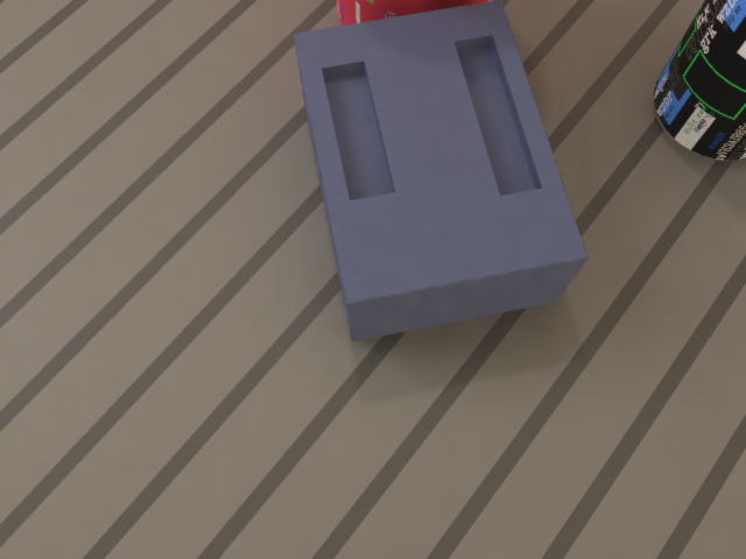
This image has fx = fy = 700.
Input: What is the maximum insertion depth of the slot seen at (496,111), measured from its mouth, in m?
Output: 0.006
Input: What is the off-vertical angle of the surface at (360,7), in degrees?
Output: 0
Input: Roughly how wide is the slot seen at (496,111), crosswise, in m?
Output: 0.015
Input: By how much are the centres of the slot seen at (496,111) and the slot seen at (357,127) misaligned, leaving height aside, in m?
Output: 0.049
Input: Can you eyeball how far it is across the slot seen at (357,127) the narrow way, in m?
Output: 0.016
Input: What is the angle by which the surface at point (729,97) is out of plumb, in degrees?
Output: 0
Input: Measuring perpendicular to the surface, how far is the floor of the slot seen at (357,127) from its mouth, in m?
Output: 0.006
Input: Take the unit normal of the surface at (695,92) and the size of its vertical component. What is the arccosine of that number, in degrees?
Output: 90
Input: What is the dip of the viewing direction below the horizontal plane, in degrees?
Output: 69
